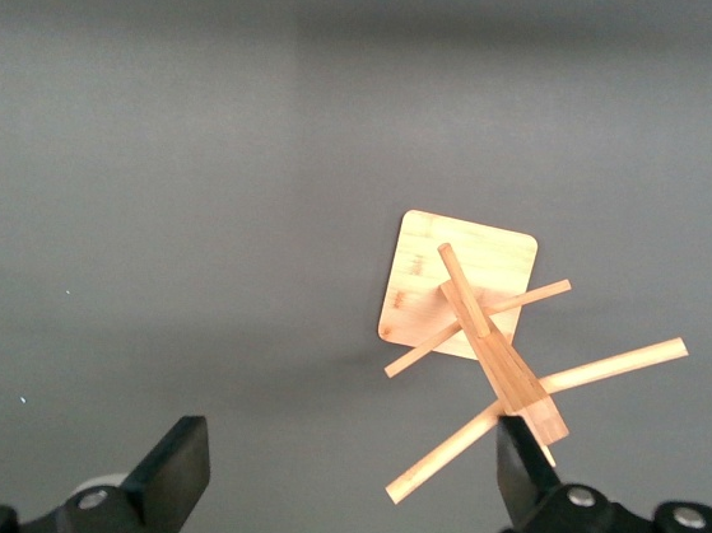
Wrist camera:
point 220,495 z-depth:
25.6 inches
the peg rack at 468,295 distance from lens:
13.6 inches
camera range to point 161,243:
23.7 inches
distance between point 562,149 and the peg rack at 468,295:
12.2 inches
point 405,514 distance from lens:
25.3 inches
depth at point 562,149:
22.0 inches
